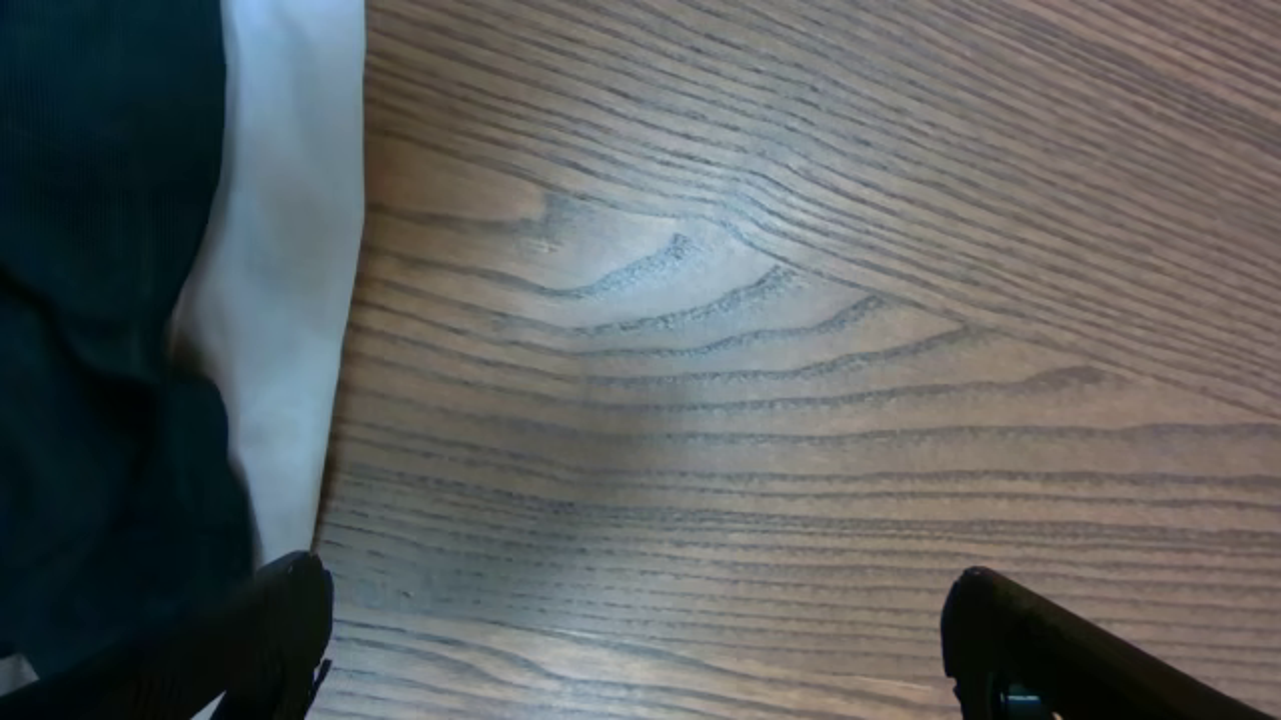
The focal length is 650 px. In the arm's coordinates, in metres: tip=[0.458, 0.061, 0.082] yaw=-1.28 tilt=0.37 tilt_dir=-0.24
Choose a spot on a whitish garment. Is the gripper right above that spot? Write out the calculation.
Whitish garment: pixel (261, 319)
Spot straight below the gripper: (578, 437)
Gap right in the image ≈ -0.071 m
Gap up in the image ≈ 0.035 m
Image right, in the arm's axes = (cos(yaw), sin(yaw)) = (cos(-1.28), sin(-1.28)) = (0.287, -0.958)
Image up, in the arm's axes = (-sin(yaw), cos(yaw)) = (0.958, 0.287)
Move = gap right × image right + gap up × image up = -0.071 × (0.287, -0.958) + 0.035 × (0.958, 0.287) = (0.013, 0.078) m
New position = tip + move = (0.458, 0.061) + (0.013, 0.078) = (0.471, 0.139) m
Distance to move = √(0.013² + 0.078²) = 0.079 m
Lined up (within 0.02 m)? 0.079 ≥ 0.02, so no
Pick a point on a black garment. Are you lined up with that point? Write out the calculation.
Black garment: pixel (127, 543)
Spot straight below the gripper: (578, 437)
Gap right in the image ≈ -0.099 m
Gap up in the image ≈ -0.012 m
Image right, in the arm's axes = (cos(yaw), sin(yaw)) = (cos(-1.28), sin(-1.28)) = (0.287, -0.958)
Image up, in the arm's axes = (-sin(yaw), cos(yaw)) = (0.958, 0.287)
Move = gap right × image right + gap up × image up = -0.099 × (0.287, -0.958) + (-0.012) × (0.958, 0.287) = (-0.040, 0.091) m
New position = tip + move = (0.458, 0.061) + (-0.040, 0.091) = (0.418, 0.152) m
Distance to move = √((-0.040)² + 0.091²) = 0.099 m
Lined up (within 0.02 m)? 0.099 ≥ 0.02, so no
